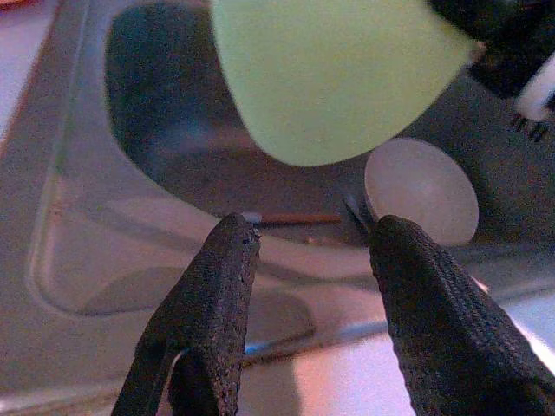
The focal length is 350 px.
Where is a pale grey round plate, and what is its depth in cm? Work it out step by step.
Pixel: (422, 191)
Opposite edges: (364, 175), (477, 204)
Size in pixels = sqrt((477 - 364)**2 + (204 - 175)**2) = 117 px
Physical size ~ 16.3 cm
Depth = focal length * physical size / size in pixels = 350 * 16.3 / 117 = 48.8 cm
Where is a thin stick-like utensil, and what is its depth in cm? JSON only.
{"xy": [295, 219], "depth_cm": 41.9}
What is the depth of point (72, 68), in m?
0.201
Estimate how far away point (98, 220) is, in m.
0.127
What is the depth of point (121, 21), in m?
0.284
